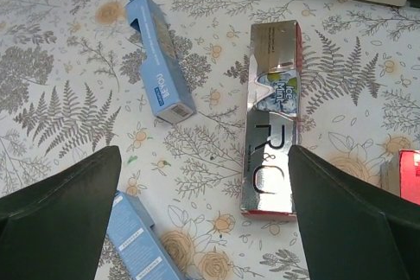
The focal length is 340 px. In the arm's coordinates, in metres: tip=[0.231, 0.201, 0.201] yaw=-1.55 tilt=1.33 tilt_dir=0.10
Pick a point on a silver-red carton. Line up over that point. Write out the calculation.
Silver-red carton: at (274, 116)
Where the gripper would land: (256, 207)
Offset right in the image ~ 0.020 m
Offset up in the image ~ 0.079 m
Image right, in the arm's axes = (cos(yaw), sin(yaw)) = (cos(-1.55), sin(-1.55)) = (0.021, -1.000)
Image up, in the arm's axes = (-sin(yaw), cos(yaw)) = (1.000, 0.021)
Move = offset right * image right + offset up * image up = 0.020 * (0.021, -1.000) + 0.079 * (1.000, 0.021) = (0.079, -0.018) m
New position = tip + move = (0.231, 0.201) + (0.079, -0.018) = (0.310, 0.183) m
Length of the move = sqrt(0.079**2 + (-0.018)**2) = 0.081 m
Lined up to begin with (within 0.02 m)? 0.081 >= 0.02, so no
